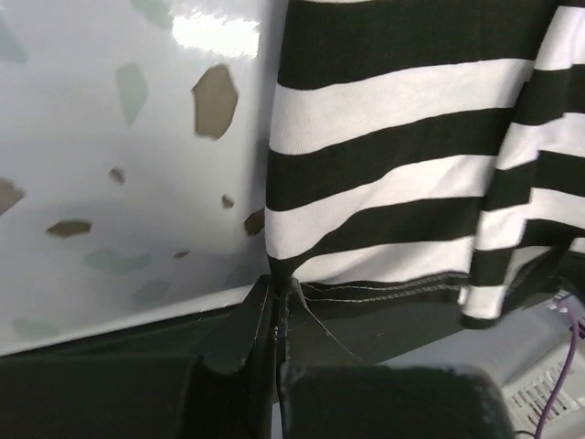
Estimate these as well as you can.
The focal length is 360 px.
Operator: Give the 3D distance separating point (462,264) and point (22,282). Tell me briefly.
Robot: Straight line: 17.3 cm.
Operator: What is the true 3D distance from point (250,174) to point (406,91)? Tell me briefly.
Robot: Estimated: 5.7 cm.
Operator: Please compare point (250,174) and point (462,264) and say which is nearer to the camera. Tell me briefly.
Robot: Point (250,174) is closest.
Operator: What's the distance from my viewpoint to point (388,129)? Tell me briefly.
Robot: Maybe 11.9 cm.
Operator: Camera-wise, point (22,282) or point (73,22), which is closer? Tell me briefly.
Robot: Should be point (73,22).
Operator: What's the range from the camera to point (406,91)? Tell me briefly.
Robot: 11.4 cm or so.
